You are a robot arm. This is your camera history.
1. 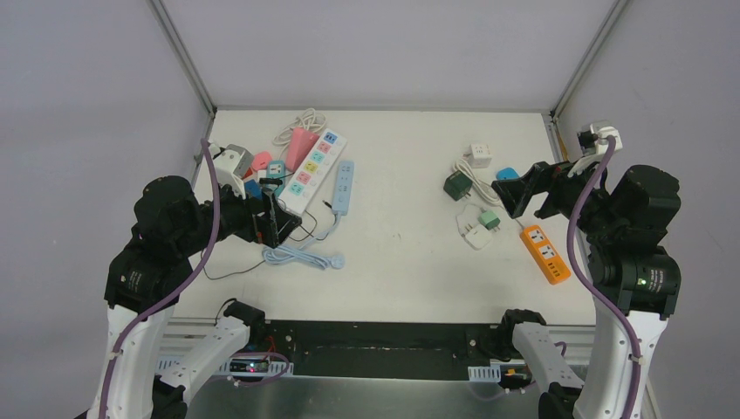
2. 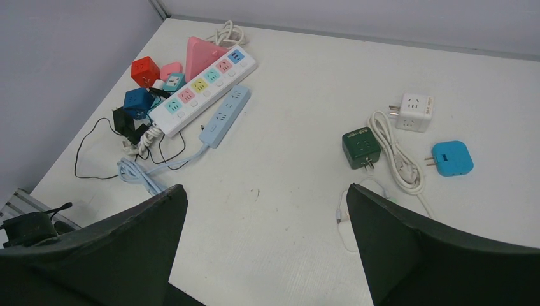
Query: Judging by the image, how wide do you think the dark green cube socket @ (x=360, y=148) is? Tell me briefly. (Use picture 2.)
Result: Close to 6.3 cm.
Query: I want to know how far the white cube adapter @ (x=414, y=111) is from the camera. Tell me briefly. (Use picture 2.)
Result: It's roughly 51.5 cm from the lens.
